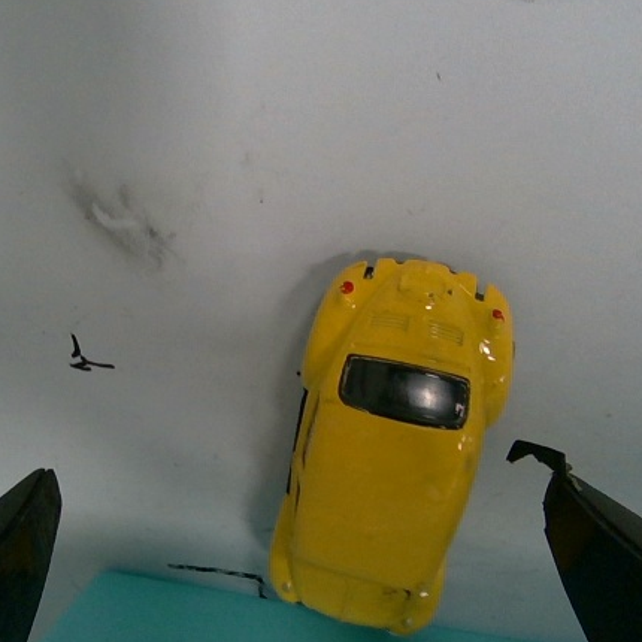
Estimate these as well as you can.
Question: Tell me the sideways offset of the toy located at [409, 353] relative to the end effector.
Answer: right by 3 cm

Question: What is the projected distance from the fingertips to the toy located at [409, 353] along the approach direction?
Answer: 3 cm

